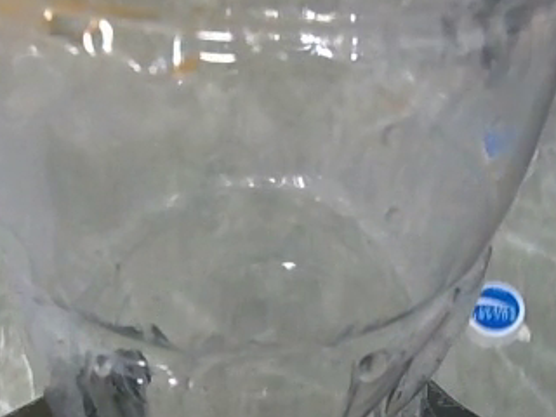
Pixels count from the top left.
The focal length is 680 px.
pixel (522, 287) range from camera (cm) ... 35.6
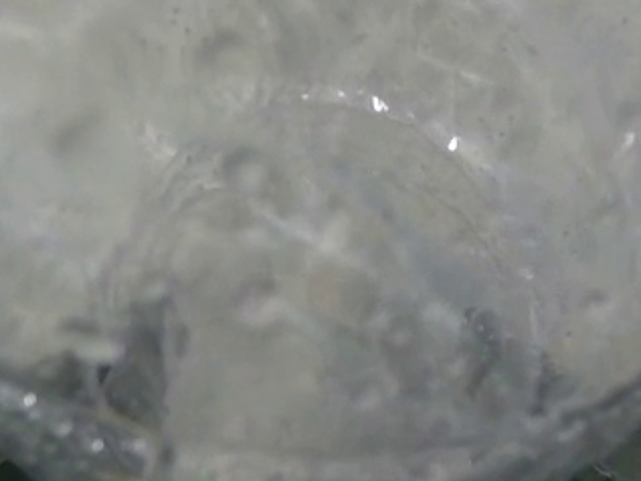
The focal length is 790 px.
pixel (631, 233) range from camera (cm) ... 23.2
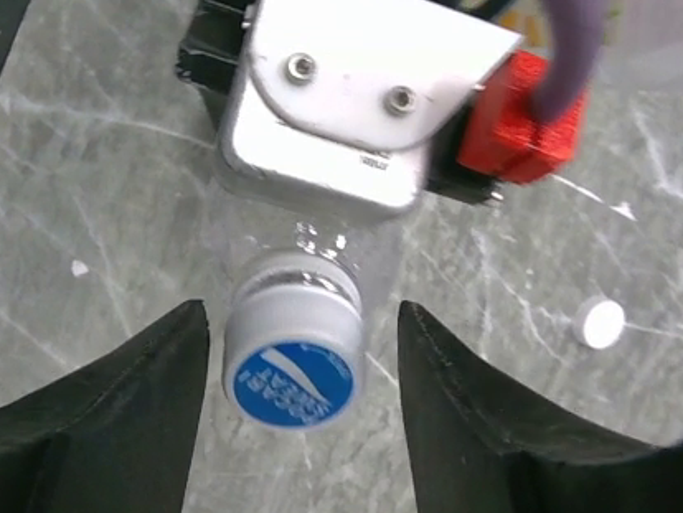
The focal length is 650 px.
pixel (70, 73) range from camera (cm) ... 33.3
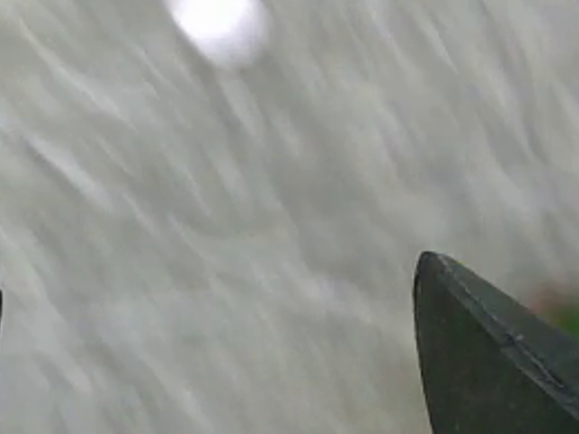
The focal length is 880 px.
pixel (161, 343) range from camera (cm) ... 41.4
